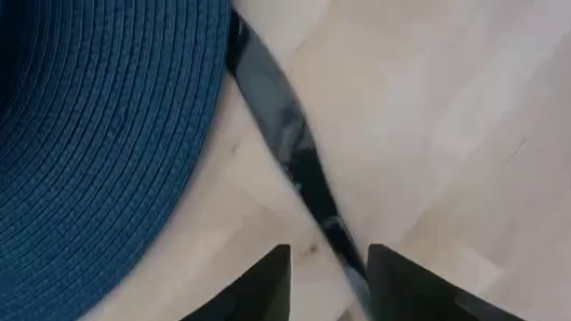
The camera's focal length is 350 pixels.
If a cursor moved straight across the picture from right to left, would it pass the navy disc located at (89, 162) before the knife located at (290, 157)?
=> no
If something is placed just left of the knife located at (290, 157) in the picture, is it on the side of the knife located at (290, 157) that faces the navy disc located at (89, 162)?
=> yes
